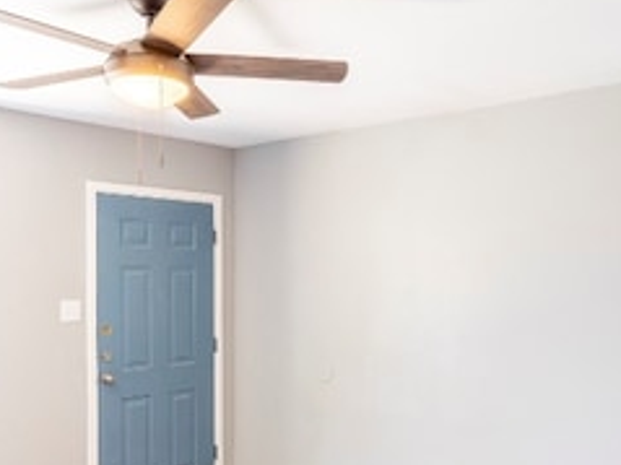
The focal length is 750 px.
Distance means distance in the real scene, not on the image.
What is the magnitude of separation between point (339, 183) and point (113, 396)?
1903 millimetres

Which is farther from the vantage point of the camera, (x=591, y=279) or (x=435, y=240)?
(x=435, y=240)

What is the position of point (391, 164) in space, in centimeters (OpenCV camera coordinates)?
(48, -38, 445)

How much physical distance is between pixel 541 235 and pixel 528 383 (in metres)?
0.76

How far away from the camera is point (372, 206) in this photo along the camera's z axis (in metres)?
4.53

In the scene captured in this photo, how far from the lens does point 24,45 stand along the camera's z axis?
3.10 meters

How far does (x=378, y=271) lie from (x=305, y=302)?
0.62m

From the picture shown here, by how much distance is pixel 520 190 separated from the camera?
385 cm

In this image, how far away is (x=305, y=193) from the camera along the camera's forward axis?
490 cm

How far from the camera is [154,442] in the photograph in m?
4.67

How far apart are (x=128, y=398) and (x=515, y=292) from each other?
7.93 feet

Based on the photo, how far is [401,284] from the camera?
14.3 ft

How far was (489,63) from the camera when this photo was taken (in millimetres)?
3282

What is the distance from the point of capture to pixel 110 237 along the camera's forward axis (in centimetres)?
455

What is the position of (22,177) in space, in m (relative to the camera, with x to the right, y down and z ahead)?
(-1.56, -0.27, 4.18)

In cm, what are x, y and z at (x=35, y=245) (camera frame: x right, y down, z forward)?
(-151, 9, 420)

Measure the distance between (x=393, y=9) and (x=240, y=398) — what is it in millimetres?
3244

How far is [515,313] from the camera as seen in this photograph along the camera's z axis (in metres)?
3.82

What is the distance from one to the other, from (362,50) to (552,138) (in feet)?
3.94
